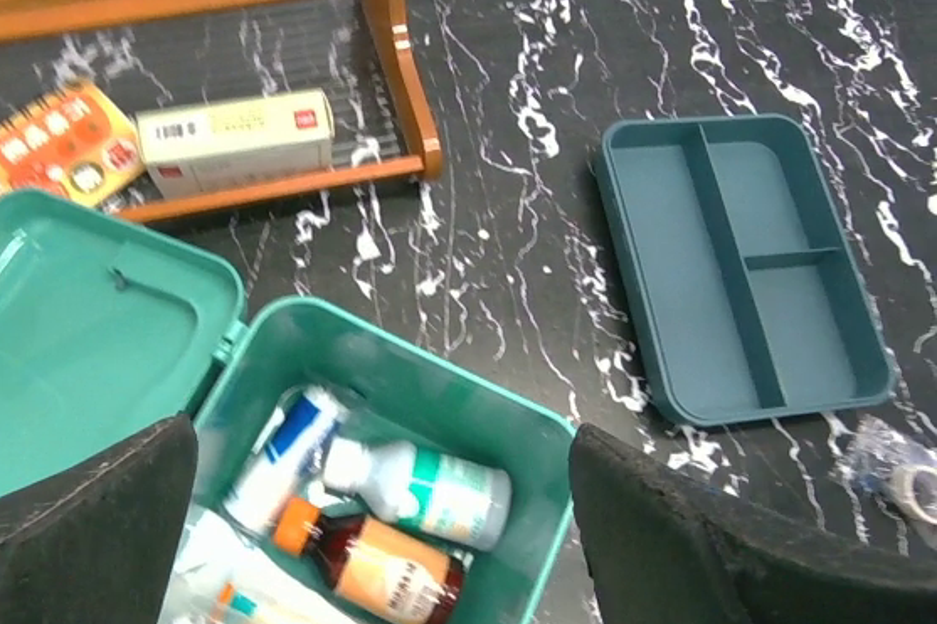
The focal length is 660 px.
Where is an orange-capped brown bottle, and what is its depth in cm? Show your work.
Position in the image: (407, 582)
Edges: (281, 519), (452, 605)
Size in pixels = √((452 − 281)² + (605 − 519)²) = 191 px
Actual size ≈ 9.8 cm
Depth = focal length × actual size / size in pixels = 660 × 9.8 / 191 = 33.9 cm
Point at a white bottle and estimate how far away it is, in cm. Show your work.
Position in the image: (426, 490)
Edges: (327, 461), (507, 515)
Size in pixels = √((507 − 327)² + (515 − 461)²) = 188 px
Actual size ≈ 10.0 cm
Depth = focal length × actual size / size in pixels = 660 × 10.0 / 188 = 35.1 cm
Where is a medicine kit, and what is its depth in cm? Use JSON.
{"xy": [71, 325], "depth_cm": 32.5}
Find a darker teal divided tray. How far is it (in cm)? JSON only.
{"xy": [756, 328], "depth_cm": 42.4}
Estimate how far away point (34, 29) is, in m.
0.460
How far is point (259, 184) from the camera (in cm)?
40.8
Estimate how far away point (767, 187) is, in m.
0.479
